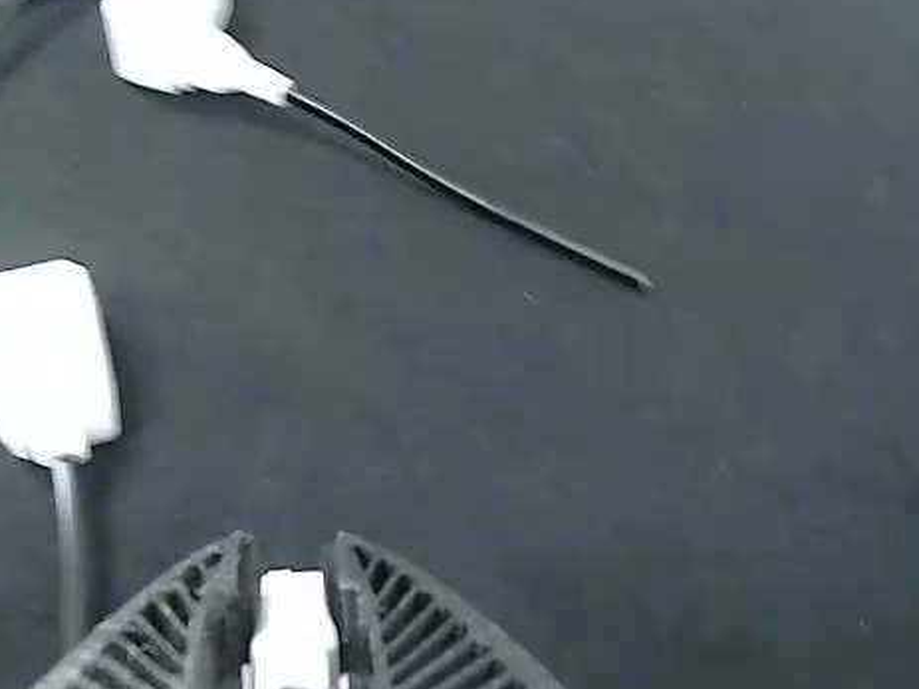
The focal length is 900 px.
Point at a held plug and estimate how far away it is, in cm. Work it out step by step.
Position in the image: (290, 648)
Endpoints: (247, 663), (339, 659)
Apparent span = √((339 − 247)² + (663 − 659)²) = 92 px
True span ≈ 1.2 cm
Depth = focal length × true span ÷ apparent span = 900 × 1.2 ÷ 92 = 11.7 cm
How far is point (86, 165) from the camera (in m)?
0.284
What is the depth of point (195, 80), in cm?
29.4
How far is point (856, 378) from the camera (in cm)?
24.8
